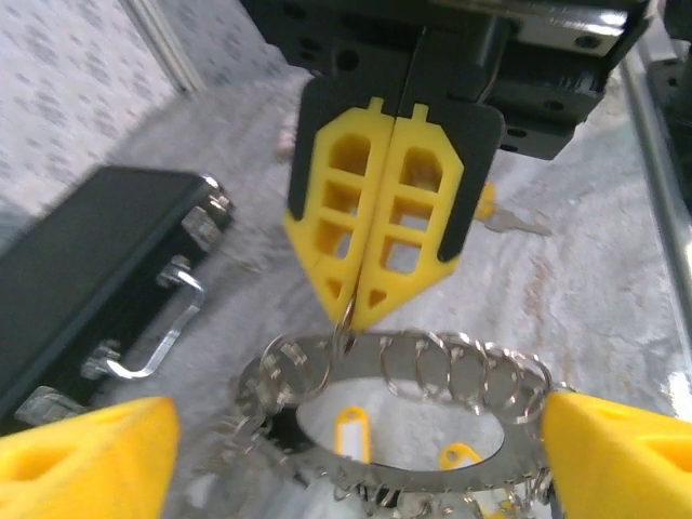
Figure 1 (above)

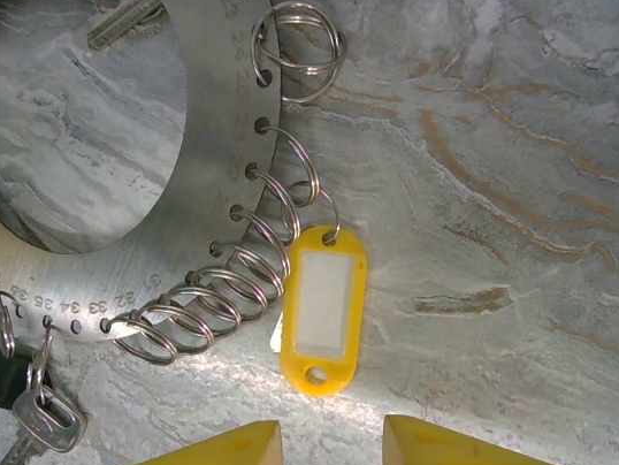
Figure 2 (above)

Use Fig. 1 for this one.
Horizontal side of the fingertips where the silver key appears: right
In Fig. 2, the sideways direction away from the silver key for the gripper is right.
